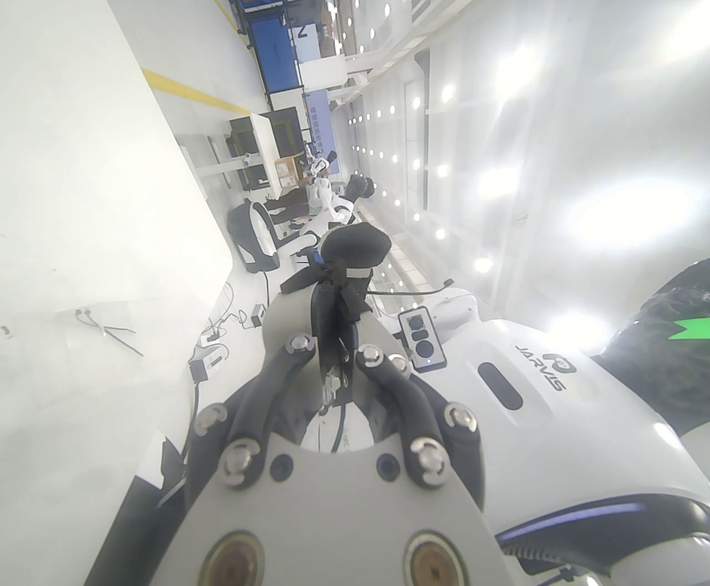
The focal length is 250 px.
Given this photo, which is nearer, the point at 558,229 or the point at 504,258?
the point at 558,229

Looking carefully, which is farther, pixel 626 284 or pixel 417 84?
pixel 417 84

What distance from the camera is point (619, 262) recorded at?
9.034 feet

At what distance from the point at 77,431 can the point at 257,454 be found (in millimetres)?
335

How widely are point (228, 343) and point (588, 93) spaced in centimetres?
432.8

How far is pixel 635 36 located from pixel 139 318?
13.895 feet

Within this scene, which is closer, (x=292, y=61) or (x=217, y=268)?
(x=217, y=268)

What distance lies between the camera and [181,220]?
523mm

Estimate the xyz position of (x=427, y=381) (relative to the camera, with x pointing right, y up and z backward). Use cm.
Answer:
(13.4, -14.1, -38.5)

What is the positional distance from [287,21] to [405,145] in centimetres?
310.3

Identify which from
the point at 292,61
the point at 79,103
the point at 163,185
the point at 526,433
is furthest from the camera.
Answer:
the point at 292,61

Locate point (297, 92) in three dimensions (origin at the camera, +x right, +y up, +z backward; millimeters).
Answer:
(-924, 4112, -5147)

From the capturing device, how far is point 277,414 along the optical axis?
75 mm

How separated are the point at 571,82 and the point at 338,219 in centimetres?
305.2

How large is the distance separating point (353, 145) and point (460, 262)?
4.110 meters

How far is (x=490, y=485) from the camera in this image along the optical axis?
0.904 ft

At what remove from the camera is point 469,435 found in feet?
0.226

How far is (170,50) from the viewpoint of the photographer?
198.4 centimetres

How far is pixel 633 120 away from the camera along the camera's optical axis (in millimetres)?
2391

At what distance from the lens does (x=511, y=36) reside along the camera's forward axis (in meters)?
3.140

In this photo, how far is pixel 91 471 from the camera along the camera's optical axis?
10.23 inches

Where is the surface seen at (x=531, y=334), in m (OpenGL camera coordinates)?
(0.285, -0.066, -0.370)

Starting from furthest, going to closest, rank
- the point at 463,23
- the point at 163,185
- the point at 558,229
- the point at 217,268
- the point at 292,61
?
the point at 292,61 → the point at 463,23 → the point at 558,229 → the point at 217,268 → the point at 163,185
